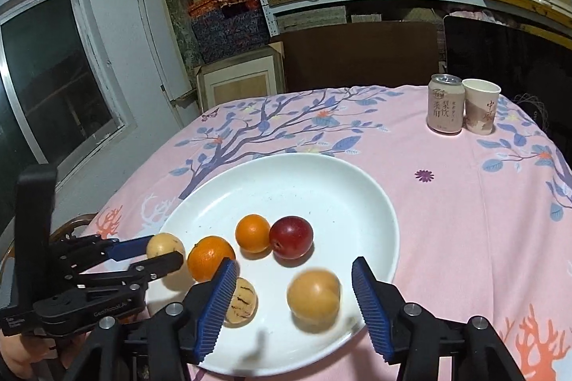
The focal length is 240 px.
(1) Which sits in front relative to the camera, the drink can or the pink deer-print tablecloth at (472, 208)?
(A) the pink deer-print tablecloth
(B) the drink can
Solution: (A)
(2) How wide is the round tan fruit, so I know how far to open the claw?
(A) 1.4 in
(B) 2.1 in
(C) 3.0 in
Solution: (A)
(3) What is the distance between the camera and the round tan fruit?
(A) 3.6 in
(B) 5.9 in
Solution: (B)
